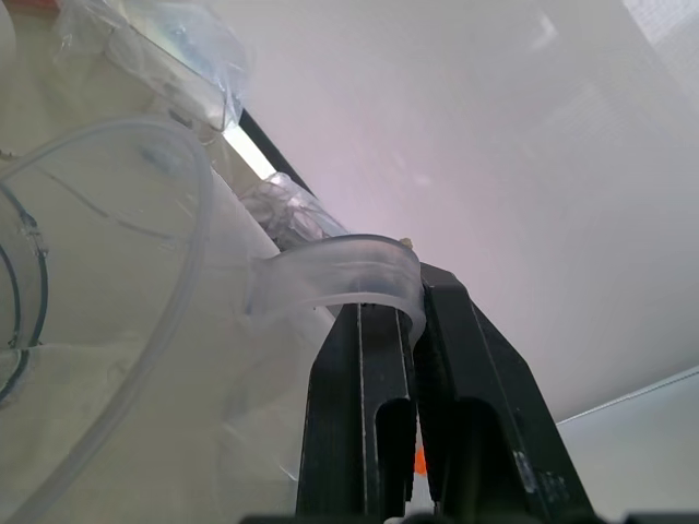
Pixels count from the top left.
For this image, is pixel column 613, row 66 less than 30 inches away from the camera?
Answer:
yes
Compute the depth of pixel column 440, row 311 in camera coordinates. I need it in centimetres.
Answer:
Depth: 7.3 centimetres.
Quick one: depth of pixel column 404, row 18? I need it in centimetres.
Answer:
Somewhere near 61.3 centimetres.
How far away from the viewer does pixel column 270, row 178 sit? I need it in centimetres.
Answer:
Roughly 61.2 centimetres from the viewpoint.
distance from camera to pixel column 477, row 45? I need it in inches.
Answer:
Estimated at 23.7 inches.
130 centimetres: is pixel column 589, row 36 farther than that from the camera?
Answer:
no
